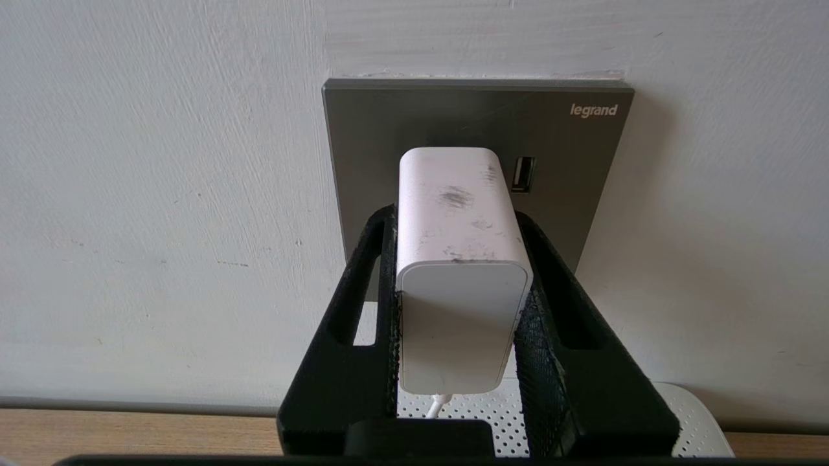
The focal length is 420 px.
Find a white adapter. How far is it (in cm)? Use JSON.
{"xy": [453, 213], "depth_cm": 10.4}
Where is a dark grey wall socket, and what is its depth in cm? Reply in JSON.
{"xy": [570, 155], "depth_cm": 13.6}
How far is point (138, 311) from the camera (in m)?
0.219
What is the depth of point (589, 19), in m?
0.118
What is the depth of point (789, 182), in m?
0.146
